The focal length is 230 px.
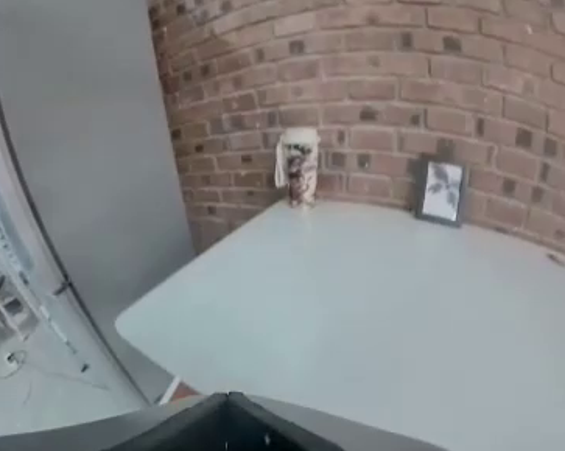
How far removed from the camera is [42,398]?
22.61 inches

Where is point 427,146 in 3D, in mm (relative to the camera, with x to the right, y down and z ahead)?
(344, -194, 545)

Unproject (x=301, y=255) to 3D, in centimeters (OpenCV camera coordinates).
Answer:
(3.2, 5.0, 40.1)

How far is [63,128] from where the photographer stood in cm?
40.2

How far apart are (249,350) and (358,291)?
0.171 metres

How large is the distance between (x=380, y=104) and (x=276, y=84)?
26.7cm

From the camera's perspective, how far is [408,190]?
0.597 metres

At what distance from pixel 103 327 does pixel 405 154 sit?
945 mm

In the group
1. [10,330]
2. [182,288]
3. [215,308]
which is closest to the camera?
[215,308]

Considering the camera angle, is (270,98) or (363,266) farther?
(270,98)

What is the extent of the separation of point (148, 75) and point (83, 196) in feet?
1.413

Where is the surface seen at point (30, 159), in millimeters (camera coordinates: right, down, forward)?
(-524, -184, 336)

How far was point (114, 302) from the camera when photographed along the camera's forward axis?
0.553 m

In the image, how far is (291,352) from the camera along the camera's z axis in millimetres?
220

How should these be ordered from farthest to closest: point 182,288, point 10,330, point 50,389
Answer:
point 10,330 → point 50,389 → point 182,288

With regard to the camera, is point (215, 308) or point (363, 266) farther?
point (363, 266)

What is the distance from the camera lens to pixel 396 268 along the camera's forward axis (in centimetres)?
36.7

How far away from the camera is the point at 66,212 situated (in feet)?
1.390

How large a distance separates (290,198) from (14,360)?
6.216 ft

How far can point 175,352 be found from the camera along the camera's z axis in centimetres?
21.0

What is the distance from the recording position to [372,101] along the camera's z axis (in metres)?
0.558

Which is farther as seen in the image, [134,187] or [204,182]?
[204,182]

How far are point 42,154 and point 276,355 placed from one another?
24.58 inches
